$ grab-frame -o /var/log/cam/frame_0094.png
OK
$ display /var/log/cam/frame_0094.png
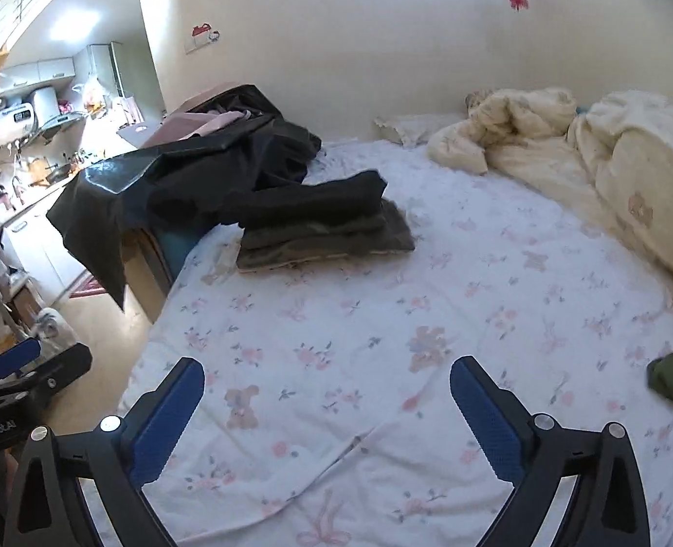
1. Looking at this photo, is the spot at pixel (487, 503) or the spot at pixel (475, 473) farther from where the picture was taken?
The spot at pixel (475, 473).
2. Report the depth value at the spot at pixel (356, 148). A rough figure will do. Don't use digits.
One hundred forty-two centimetres.
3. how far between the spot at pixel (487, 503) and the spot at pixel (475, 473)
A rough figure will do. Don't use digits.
Four centimetres.
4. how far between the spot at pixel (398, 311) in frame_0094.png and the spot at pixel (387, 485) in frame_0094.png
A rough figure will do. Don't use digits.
Twenty-six centimetres.
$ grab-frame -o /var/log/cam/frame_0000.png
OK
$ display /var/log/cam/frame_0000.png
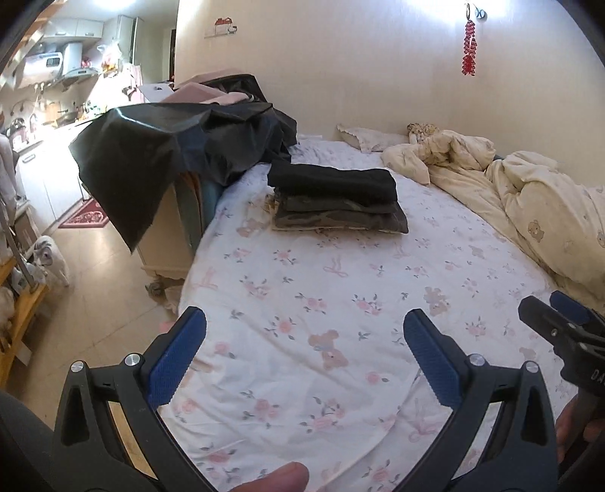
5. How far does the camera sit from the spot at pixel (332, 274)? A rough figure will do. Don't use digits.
Forty-four centimetres.
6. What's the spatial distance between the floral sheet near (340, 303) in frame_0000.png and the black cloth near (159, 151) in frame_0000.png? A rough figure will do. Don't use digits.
Forty-five centimetres.
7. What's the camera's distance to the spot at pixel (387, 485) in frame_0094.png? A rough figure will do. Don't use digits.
Twenty-three centimetres.
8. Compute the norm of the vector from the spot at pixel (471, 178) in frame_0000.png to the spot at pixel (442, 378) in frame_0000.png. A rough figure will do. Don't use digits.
One hundred thirteen centimetres.
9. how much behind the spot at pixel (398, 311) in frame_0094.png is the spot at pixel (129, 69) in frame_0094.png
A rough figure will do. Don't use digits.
One hundred seventy-five centimetres.
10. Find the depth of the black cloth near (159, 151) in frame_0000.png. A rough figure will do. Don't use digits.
Thirty-eight centimetres.
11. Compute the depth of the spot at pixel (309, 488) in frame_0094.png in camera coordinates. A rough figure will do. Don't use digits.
Twenty-three centimetres.
